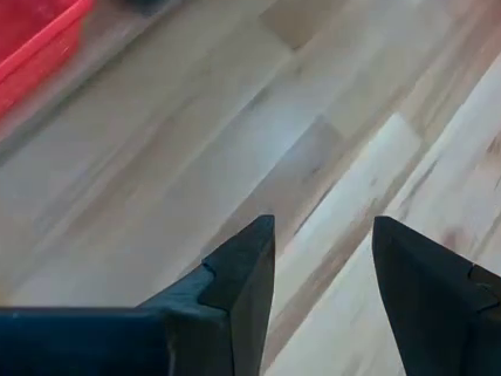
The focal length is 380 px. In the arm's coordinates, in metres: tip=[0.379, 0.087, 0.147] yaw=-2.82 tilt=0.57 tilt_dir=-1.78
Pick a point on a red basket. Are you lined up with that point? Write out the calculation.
Red basket: at (6, 2)
Where the gripper would land: (238, 227)
Offset right in the picture ~ -0.135 m
Offset up in the picture ~ 0.120 m
Picture right, in the arm's axes = (cos(yaw), sin(yaw)) = (cos(-2.82), sin(-2.82)) = (-0.949, -0.316)
Picture up, in the arm's axes = (-sin(yaw), cos(yaw)) = (0.316, -0.949)
Move = offset right * picture right + offset up * picture up = -0.135 * (-0.949, -0.316) + 0.120 * (0.316, -0.949) = (0.166, -0.071) m
Goal = tip + move = (0.379, 0.087) + (0.166, -0.071) = (0.545, 0.016) m
Length of the move = sqrt(0.166**2 + (-0.071)**2) = 0.181 m
Lined up (within 0.02 m)? 0.181 >= 0.02, so no
